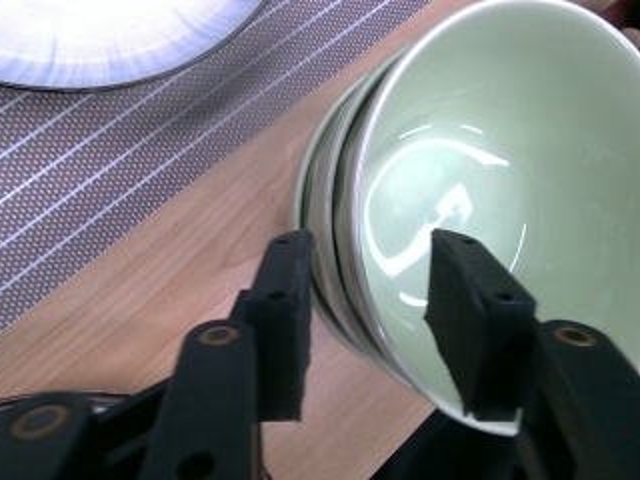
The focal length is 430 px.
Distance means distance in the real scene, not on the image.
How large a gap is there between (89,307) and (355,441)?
0.146 meters

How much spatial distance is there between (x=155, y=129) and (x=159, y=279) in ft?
0.210

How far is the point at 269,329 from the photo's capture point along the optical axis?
7.5 centimetres

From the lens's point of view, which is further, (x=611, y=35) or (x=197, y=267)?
(x=197, y=267)

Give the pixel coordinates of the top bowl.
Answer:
(515,191)

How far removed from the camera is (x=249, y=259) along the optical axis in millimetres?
201

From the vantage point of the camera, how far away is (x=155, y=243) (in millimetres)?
188

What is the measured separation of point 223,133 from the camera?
0.193 meters

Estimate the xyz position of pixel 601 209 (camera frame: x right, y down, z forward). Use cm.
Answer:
(11.5, -1.3, 17.4)

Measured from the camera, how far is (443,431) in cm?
25.4

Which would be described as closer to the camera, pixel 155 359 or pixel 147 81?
pixel 147 81

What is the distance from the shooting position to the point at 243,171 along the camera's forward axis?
0.197 metres

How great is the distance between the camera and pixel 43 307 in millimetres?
176

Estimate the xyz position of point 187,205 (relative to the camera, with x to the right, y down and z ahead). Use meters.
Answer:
(-0.058, -0.015, 0.191)

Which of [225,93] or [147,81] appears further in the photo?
[225,93]

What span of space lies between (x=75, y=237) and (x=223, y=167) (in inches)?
2.63

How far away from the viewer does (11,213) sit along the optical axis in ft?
0.557

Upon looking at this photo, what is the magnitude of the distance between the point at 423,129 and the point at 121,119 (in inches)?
4.99
